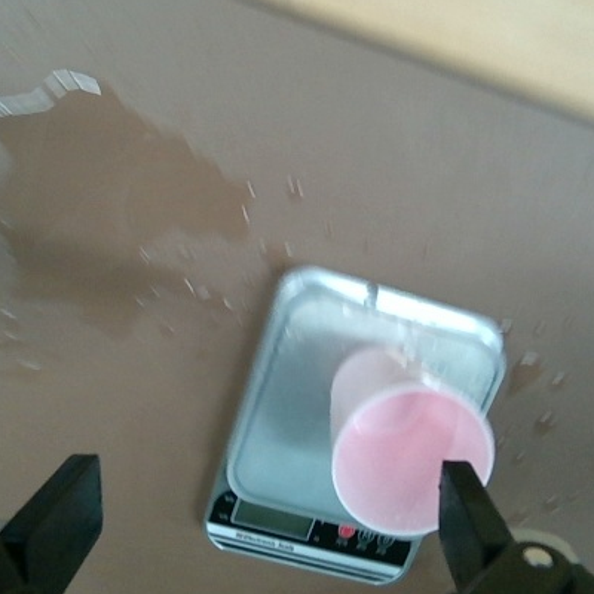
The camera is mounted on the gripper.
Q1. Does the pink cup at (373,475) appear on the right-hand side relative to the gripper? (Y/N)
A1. Y.

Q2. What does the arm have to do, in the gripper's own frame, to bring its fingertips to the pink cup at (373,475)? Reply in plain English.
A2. In the end effector's own frame, reaching the pink cup at (373,475) takes a move of 4.1 cm to the right, 4.0 cm down and 9.8 cm forward.

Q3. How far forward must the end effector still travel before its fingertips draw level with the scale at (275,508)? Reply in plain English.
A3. The approach depth from the fingertips to the scale at (275,508) is about 19.5 cm.

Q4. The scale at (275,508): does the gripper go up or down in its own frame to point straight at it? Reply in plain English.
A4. In gripper coordinates, pointing straight at the scale at (275,508) requires the gripper to move down.

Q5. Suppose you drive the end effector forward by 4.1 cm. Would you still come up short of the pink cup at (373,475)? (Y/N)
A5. Y.

